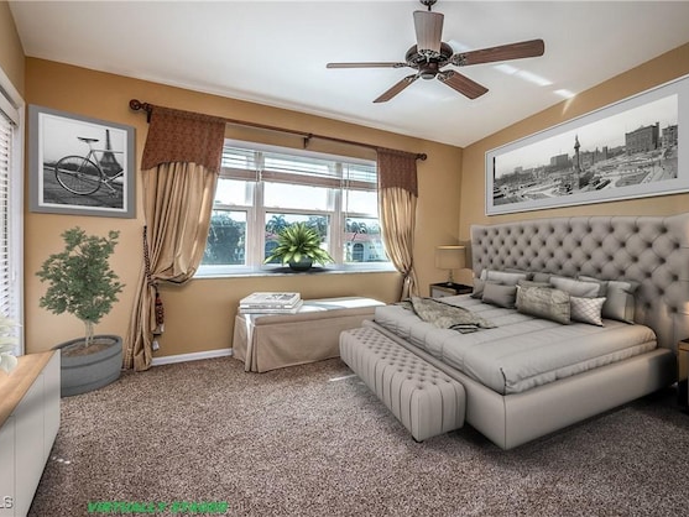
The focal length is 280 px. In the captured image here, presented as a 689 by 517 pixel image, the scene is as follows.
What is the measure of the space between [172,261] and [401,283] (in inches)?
109

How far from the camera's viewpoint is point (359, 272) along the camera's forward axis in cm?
364

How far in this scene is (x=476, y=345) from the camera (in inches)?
71.8

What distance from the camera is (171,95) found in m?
2.62

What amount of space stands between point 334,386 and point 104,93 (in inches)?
129

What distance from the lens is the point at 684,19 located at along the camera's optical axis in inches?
81.8

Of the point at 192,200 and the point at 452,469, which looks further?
the point at 192,200

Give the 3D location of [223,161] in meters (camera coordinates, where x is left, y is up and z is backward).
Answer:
(1.33, 1.05, -2.97)

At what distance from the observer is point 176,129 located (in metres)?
2.60

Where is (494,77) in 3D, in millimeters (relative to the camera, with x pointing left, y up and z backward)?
(-1343, 1647, -2668)

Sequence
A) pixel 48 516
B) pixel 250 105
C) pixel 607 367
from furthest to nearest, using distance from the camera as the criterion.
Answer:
pixel 250 105 > pixel 607 367 > pixel 48 516

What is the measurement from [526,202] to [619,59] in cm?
137

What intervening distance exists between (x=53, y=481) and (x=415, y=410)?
5.95 feet

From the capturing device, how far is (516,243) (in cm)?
343

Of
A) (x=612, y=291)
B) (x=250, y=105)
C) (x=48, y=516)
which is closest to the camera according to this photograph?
(x=48, y=516)

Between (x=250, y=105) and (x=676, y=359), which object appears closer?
(x=676, y=359)

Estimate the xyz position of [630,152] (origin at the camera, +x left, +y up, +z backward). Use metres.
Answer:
(-2.42, 0.90, -2.59)

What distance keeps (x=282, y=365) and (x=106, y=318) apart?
5.48ft

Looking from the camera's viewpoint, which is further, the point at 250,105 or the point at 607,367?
the point at 250,105

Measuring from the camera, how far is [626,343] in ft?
6.89

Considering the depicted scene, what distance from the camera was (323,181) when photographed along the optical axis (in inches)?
138

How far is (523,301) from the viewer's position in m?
2.53

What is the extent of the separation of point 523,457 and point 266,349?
1948 mm
